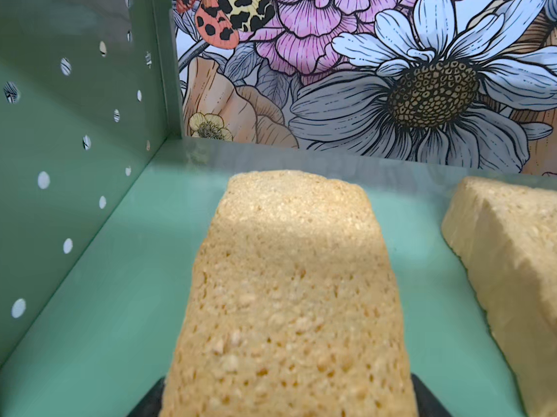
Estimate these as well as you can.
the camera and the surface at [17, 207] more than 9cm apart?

Yes.

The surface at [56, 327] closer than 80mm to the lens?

No.

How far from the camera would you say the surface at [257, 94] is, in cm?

Approx. 42.5cm.

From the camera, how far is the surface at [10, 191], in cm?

Approx. 10.9cm.

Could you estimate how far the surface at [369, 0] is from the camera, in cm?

Approx. 35.6cm.

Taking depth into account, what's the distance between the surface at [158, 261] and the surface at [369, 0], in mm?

Approx. 347mm.

